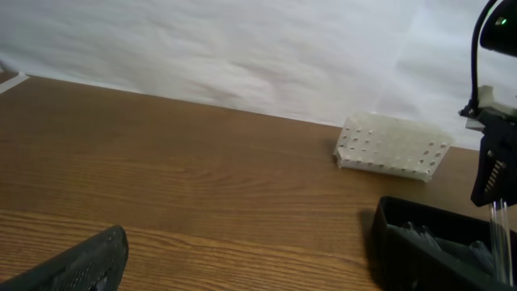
Prompt: What's the distance between the gripper's fingertips and the white perforated plastic rack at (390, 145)?
Response: 44.0 centimeters

